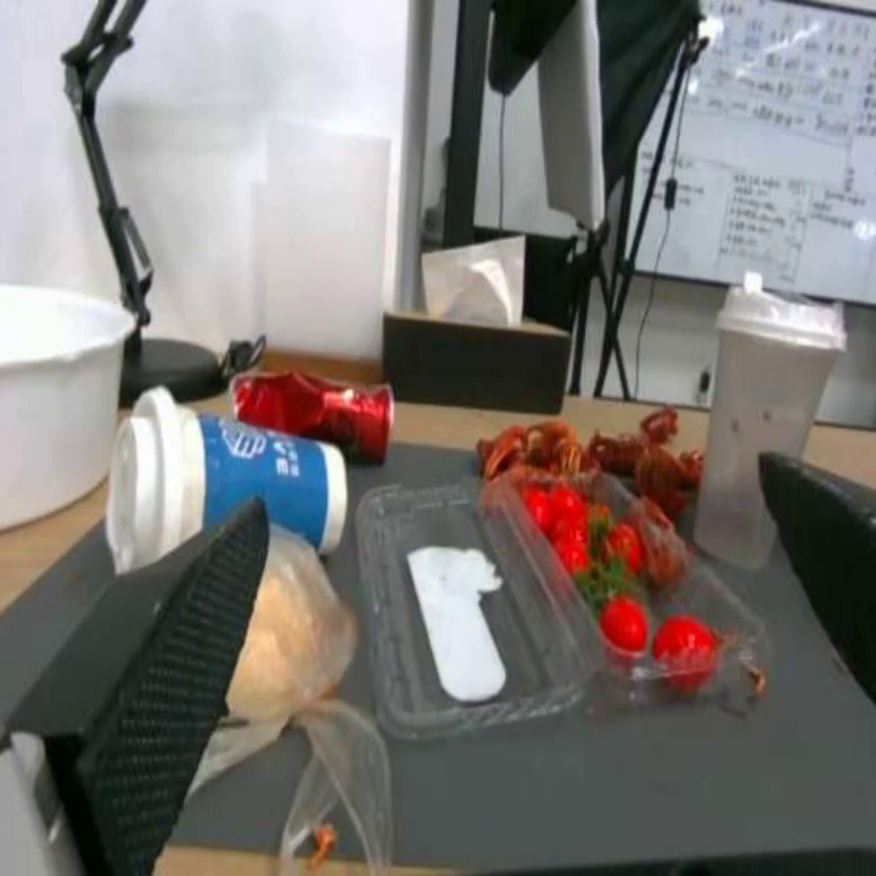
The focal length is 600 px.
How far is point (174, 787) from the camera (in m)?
0.084
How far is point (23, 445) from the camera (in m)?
0.374
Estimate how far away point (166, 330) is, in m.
0.804
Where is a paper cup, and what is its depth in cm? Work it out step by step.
Pixel: (230, 479)
Opposite edges: (110, 482), (344, 461)
Apparent size = √((344 - 110)² + (482 - 461)²) = 235 px
Actual size ≈ 13.3 cm
Depth = focal length · actual size / apparent size = 600 · 13.3 / 235 = 34.0 cm
